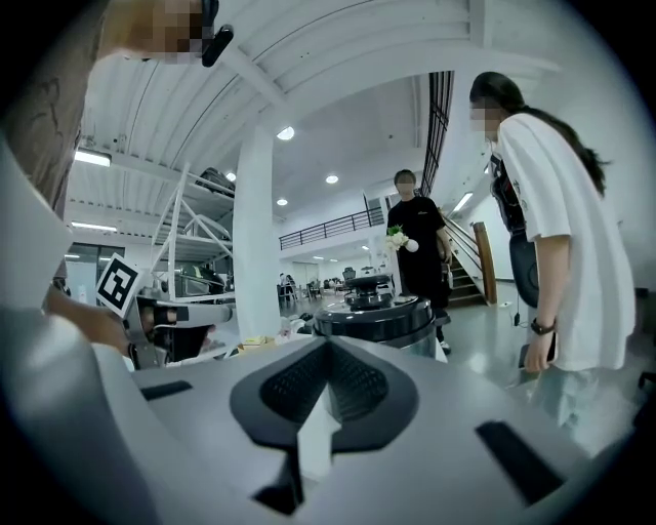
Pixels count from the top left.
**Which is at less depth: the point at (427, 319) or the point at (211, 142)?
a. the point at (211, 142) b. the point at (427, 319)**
b

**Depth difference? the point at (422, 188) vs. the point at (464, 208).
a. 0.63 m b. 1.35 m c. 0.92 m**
c

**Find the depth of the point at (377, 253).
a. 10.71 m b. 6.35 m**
b

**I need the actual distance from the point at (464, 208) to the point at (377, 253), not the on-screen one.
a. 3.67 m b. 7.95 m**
a

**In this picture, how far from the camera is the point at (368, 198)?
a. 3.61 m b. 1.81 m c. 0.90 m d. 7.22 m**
d

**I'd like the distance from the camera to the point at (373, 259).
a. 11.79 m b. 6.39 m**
b

